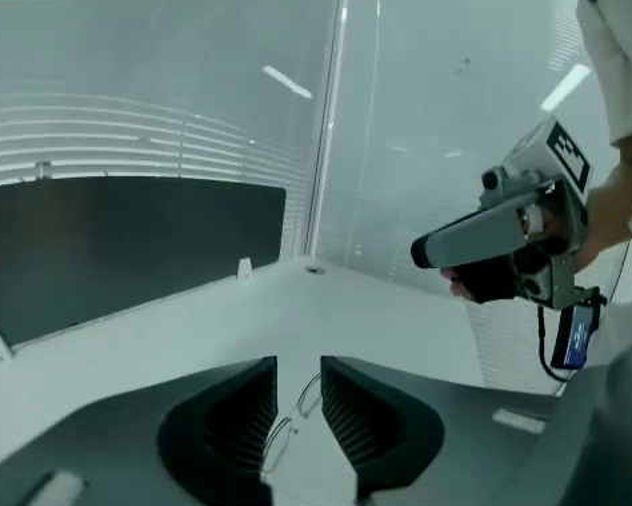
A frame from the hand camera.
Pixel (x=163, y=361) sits 8.6in from the camera.
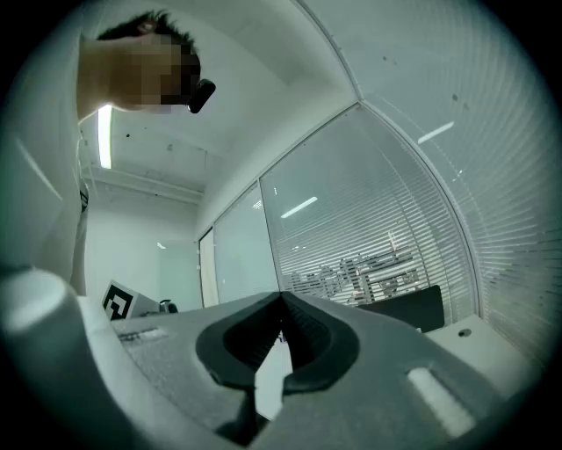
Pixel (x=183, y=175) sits 92.3in from the camera.
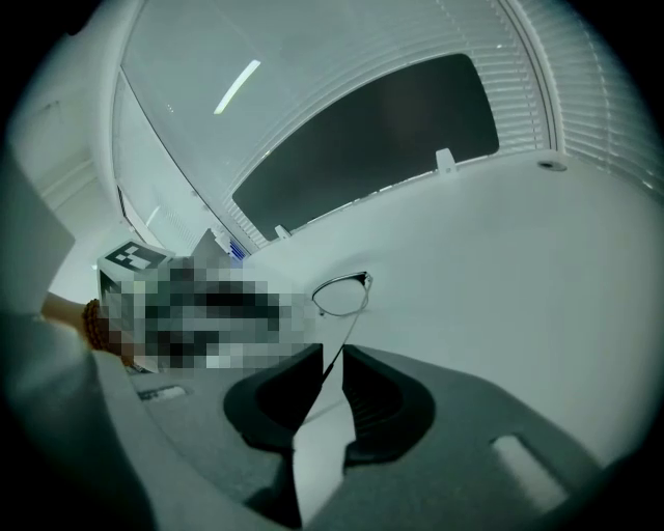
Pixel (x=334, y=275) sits 9.7in from the camera.
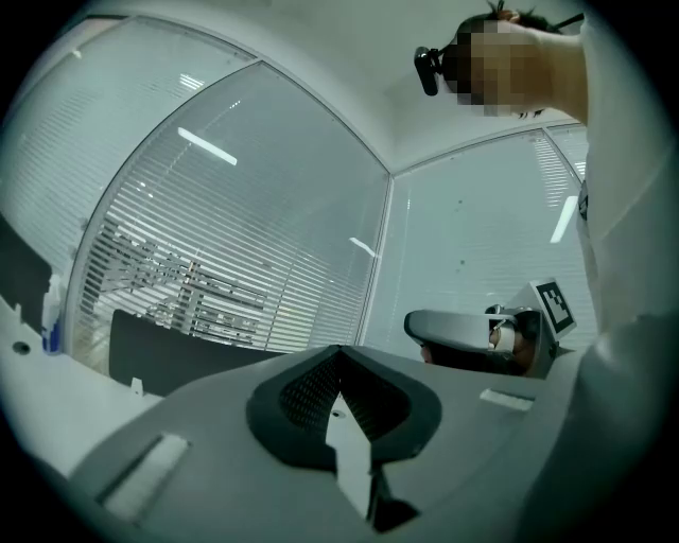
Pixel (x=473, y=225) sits 25.0in from the camera.
